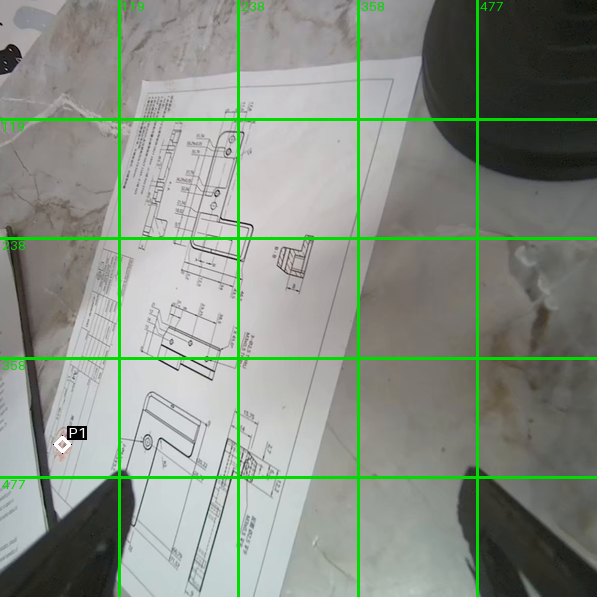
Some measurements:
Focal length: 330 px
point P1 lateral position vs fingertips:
166 millimeters to the left.
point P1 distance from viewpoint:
237 millimeters.
